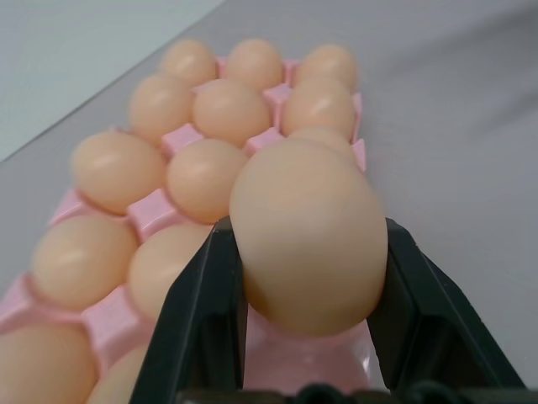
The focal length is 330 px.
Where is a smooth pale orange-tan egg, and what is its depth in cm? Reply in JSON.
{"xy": [308, 236], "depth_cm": 6.6}
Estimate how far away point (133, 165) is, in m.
0.15
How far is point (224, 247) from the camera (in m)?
0.07
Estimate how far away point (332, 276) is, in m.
0.07
